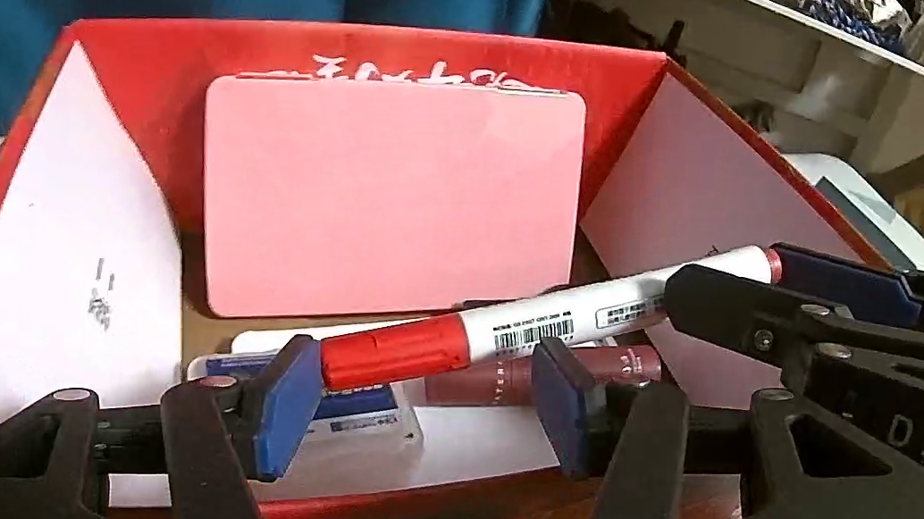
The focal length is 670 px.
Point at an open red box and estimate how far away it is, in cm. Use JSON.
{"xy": [348, 33], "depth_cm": 29.3}
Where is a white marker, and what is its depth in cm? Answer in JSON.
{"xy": [572, 319], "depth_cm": 16.7}
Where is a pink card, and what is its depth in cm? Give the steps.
Pixel: (393, 198)
Edge pixels: (203, 187), (581, 182)
Apparent span = sqrt((581 - 203)**2 + (187 - 182)**2) = 378 px
True span ~ 18.1 cm
Distance from the camera = focal length * true span / apparent span = 670 * 18.1 / 378 = 32.1 cm
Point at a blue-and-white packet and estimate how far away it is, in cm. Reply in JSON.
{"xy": [362, 408], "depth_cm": 22.1}
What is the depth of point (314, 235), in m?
0.295
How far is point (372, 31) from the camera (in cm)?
29.6
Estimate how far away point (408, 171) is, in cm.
30.2
